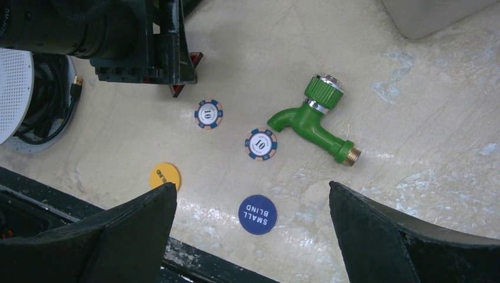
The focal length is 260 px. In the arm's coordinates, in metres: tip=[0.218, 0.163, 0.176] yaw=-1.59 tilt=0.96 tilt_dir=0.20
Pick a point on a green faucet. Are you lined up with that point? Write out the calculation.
Green faucet: at (301, 118)
Going straight down, the gripper lands at: (294, 182)
Gap right in the image ≈ 0.014 m
Gap up in the image ≈ 0.070 m
Image right, in the arm's axes = (cos(yaw), sin(yaw)) = (cos(-1.59), sin(-1.59)) = (-0.019, -1.000)
Image up, in the arm's axes = (-sin(yaw), cos(yaw)) = (1.000, -0.019)
Move = gap right × image right + gap up × image up = 0.014 × (-0.019, -1.000) + 0.070 × (1.000, -0.019) = (0.070, -0.015) m
Goal = tip + move = (0.218, 0.163) + (0.070, -0.015) = (0.288, 0.148) m
Length of the move = √(0.070² + (-0.015)²) = 0.072 m
Lined up (within 0.02 m)? 0.072 ≥ 0.02, so no
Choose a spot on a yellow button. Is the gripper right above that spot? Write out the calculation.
Yellow button: at (165, 174)
Going straight down, the gripper lands at: (294, 182)
Gap right in the image ≈ -0.173 m
Gap up in the image ≈ 0.010 m
Image right, in the arm's axes = (cos(yaw), sin(yaw)) = (cos(-1.59), sin(-1.59)) = (-0.019, -1.000)
Image up, in the arm's axes = (-sin(yaw), cos(yaw)) = (1.000, -0.019)
Move = gap right × image right + gap up × image up = -0.173 × (-0.019, -1.000) + 0.010 × (1.000, -0.019) = (0.013, 0.173) m
Goal = tip + move = (0.218, 0.163) + (0.013, 0.173) = (0.231, 0.336) m
Length of the move = √(0.013² + 0.173²) = 0.173 m
Lined up (within 0.02 m)? 0.173 ≥ 0.02, so no
